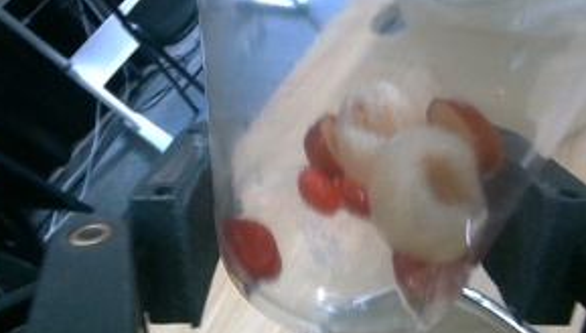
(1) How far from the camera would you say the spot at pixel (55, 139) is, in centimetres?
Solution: 194.5
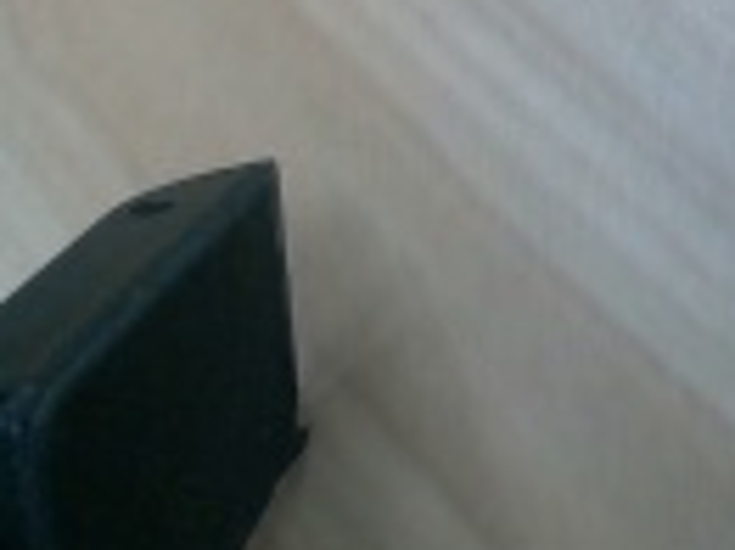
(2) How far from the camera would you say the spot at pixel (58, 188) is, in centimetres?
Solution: 12.3
